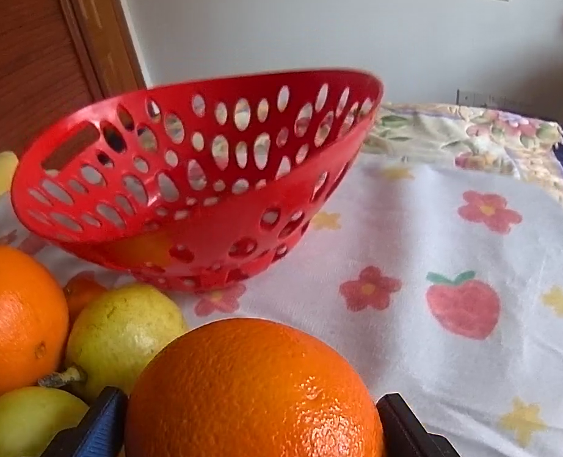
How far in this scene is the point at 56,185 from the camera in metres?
0.238

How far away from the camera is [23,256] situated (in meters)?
0.142

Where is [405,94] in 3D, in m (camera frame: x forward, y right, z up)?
(1.822, 0.649, 0.718)

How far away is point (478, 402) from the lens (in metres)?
0.151

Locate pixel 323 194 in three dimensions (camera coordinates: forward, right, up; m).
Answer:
(0.180, 0.020, 0.016)

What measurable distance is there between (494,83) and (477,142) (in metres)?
1.016

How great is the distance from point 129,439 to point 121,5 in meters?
2.376

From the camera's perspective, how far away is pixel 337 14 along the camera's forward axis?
5.409ft

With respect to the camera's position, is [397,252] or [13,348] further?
[397,252]

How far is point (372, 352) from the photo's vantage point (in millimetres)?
183

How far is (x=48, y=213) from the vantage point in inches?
8.32

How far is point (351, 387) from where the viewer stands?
9.0cm

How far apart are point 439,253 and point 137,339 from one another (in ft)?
0.627

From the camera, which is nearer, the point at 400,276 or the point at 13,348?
the point at 13,348

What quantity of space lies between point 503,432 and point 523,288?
0.101m

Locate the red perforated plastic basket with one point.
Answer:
(195, 178)

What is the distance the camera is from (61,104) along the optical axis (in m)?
0.984

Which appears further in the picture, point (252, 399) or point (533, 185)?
point (533, 185)

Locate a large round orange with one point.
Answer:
(255,456)
